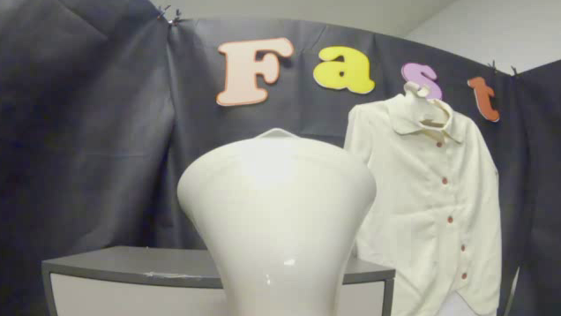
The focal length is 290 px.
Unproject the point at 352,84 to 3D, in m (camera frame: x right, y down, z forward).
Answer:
(0.259, -0.321, 1.022)

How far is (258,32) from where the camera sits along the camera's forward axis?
104.1 centimetres

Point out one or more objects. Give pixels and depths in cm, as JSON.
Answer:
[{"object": "white garment steamer", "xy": [279, 250], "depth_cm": 10.5}, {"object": "grey-and-white drawer cabinet", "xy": [134, 311], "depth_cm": 30.0}, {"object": "cream button-up shirt", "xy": [438, 222], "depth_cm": 53.7}]

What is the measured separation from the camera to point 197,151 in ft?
2.816

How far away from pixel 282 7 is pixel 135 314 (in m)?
2.429

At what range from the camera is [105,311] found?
29.3cm

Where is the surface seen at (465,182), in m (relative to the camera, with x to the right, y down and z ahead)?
(0.437, 0.047, 0.585)

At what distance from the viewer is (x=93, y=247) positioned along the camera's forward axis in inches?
20.80

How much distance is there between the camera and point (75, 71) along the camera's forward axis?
544mm

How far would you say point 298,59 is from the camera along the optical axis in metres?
1.020

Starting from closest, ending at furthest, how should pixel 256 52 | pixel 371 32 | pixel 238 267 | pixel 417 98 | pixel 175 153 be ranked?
pixel 238 267 < pixel 417 98 < pixel 175 153 < pixel 256 52 < pixel 371 32

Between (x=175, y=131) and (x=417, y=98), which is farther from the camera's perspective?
(x=175, y=131)

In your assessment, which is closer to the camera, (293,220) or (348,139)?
(293,220)

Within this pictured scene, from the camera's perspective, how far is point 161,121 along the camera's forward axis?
80.2 centimetres

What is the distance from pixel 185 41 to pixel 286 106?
0.482 metres

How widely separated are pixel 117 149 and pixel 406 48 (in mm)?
1227

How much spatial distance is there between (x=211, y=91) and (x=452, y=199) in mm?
795

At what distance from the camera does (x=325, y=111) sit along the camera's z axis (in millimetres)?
970
